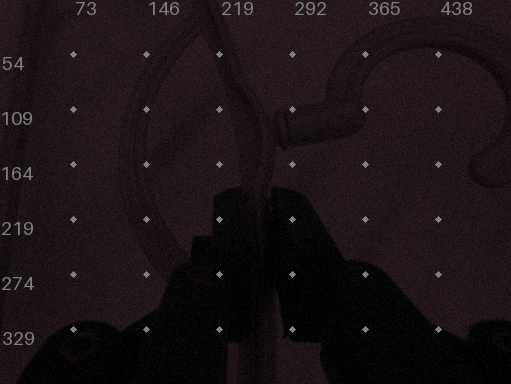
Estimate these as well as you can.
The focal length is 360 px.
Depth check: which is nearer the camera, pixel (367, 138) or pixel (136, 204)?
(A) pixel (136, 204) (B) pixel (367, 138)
(A) pixel (136, 204)

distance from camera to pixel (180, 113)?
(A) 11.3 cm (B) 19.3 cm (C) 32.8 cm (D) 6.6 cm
(B) 19.3 cm

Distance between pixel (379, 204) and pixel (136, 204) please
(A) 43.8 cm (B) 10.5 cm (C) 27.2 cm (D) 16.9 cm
(D) 16.9 cm

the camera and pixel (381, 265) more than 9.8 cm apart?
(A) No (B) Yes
(B) Yes

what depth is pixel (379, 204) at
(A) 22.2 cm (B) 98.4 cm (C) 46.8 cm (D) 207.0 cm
(A) 22.2 cm

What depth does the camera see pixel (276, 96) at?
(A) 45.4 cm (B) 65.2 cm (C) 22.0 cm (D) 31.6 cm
(C) 22.0 cm

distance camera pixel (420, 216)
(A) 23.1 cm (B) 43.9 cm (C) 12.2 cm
(A) 23.1 cm

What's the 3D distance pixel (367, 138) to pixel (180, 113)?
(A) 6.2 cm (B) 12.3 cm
(B) 12.3 cm

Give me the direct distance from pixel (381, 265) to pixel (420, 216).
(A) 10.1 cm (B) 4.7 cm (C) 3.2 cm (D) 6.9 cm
(B) 4.7 cm

